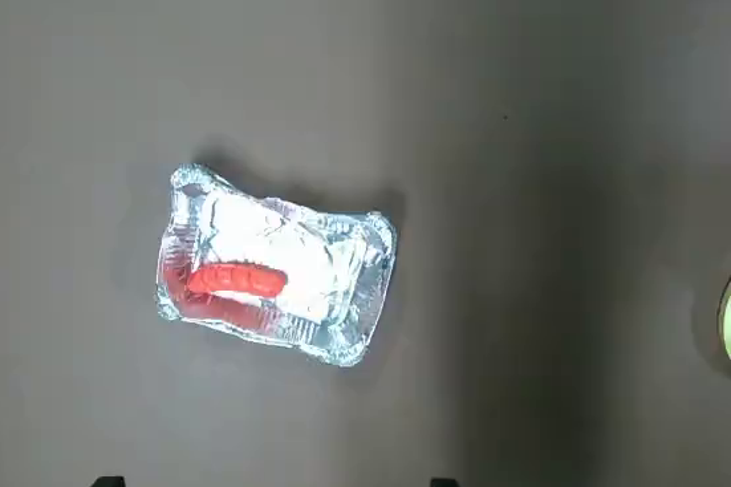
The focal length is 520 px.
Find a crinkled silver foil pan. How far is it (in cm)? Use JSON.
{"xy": [333, 266], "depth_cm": 52.3}
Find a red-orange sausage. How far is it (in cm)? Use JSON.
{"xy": [224, 280], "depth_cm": 53.5}
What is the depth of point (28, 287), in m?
0.562
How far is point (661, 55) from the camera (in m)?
0.485
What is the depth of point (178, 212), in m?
0.514
